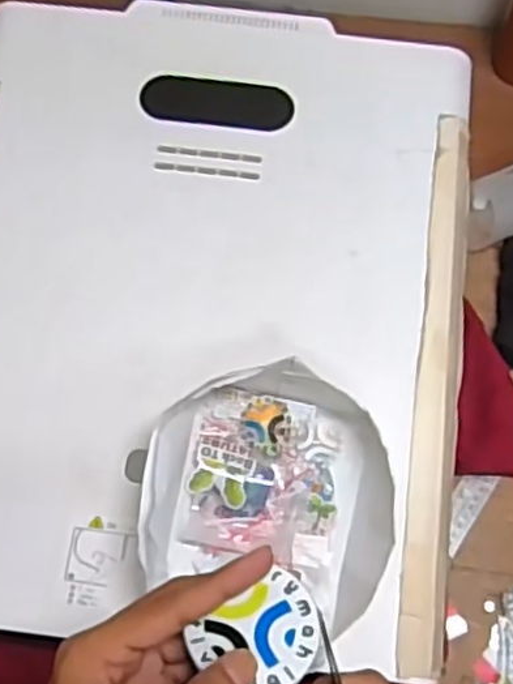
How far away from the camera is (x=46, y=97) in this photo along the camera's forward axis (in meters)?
0.676

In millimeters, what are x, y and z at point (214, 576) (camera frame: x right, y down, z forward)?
(-18, 101, 350)

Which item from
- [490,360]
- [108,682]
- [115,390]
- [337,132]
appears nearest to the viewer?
[108,682]

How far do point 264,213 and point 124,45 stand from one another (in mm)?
194

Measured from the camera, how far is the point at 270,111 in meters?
0.678

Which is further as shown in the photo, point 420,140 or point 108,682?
point 420,140

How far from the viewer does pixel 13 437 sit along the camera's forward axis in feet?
1.919

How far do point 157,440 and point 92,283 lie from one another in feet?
0.533

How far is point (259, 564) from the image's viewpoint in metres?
0.356

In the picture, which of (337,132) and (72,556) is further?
(337,132)

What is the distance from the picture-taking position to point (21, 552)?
21.65 inches

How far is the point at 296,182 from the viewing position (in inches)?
25.63

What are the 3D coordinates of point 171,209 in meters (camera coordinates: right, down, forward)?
(-0.066, -0.102, 0.647)

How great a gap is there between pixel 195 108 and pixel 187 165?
5.2cm

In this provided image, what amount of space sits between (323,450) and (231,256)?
16.6cm

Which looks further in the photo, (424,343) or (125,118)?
(125,118)

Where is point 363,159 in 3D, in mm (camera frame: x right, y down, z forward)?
(83, -141, 661)

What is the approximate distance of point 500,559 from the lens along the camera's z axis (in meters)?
0.721

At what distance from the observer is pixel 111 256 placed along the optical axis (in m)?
0.635

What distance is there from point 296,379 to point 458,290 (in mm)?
163

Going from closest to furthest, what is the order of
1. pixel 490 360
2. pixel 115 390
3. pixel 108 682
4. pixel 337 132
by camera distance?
1. pixel 108 682
2. pixel 115 390
3. pixel 337 132
4. pixel 490 360

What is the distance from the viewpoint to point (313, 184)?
2.135ft

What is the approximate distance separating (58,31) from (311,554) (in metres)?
0.471
